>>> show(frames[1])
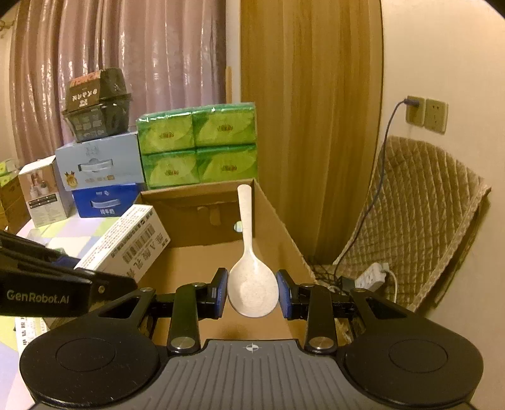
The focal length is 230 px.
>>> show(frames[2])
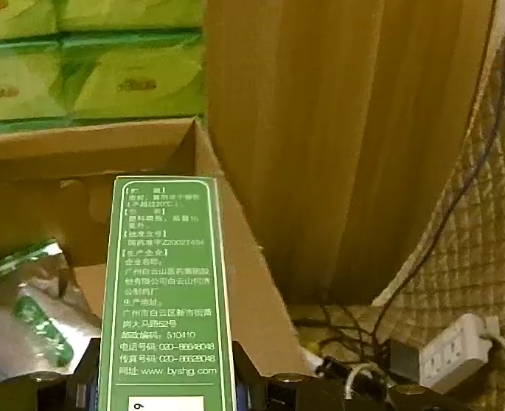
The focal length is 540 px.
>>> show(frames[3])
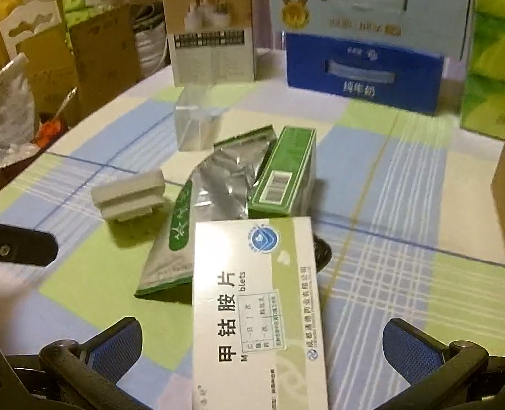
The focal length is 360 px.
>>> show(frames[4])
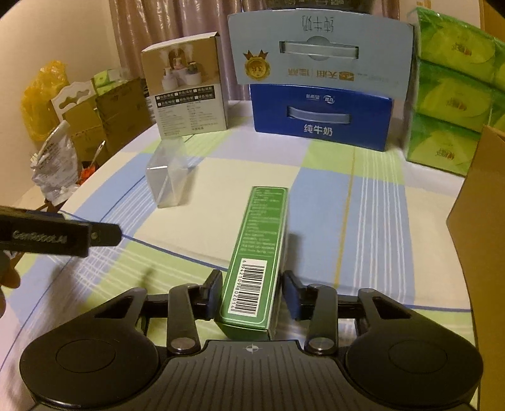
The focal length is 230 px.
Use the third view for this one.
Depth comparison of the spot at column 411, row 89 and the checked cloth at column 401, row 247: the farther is the spot at column 411, row 89.
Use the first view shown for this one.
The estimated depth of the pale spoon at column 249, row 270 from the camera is 0.144 meters.
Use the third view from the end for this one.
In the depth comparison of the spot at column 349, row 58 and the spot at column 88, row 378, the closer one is the spot at column 88, row 378.
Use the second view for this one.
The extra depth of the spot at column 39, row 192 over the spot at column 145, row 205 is 0.267 meters.
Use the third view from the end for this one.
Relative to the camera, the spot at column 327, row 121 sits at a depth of 0.823 meters.
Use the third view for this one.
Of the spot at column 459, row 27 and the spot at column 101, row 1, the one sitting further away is the spot at column 101, row 1.
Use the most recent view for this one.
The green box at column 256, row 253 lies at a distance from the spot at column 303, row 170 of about 0.189 meters.
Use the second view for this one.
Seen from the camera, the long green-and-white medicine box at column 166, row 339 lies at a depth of 0.111 meters.
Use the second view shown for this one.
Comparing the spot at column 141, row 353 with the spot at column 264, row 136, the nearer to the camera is the spot at column 141, row 353.
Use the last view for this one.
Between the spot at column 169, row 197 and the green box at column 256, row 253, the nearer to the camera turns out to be the green box at column 256, row 253.
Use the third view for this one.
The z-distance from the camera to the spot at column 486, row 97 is 0.392 meters.
